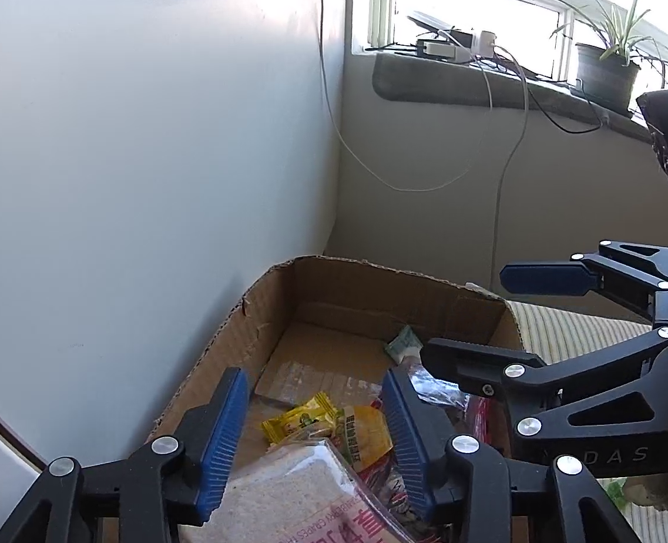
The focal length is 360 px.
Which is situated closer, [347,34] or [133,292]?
[133,292]

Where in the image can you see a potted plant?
(607, 63)

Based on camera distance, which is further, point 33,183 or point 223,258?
point 223,258

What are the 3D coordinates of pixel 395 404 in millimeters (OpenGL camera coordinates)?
(19, -39, -101)

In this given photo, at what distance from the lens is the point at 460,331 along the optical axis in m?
0.247

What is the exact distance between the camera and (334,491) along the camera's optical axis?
13.0 cm

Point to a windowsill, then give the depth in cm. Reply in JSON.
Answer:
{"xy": [499, 93], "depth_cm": 49.2}

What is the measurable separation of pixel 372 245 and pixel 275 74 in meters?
0.476

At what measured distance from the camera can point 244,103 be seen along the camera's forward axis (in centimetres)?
20.9

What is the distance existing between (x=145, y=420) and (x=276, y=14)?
0.283m

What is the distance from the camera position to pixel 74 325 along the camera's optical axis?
98 mm

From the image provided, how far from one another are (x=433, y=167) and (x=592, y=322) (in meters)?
0.380

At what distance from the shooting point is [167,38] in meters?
0.117

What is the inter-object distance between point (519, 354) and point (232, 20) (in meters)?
0.221

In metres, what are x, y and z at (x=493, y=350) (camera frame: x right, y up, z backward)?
(0.061, -0.029, -0.125)

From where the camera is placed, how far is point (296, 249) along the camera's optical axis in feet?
1.362

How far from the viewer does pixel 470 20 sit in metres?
0.995

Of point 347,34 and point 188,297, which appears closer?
point 188,297

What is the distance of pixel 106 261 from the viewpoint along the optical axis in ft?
0.372
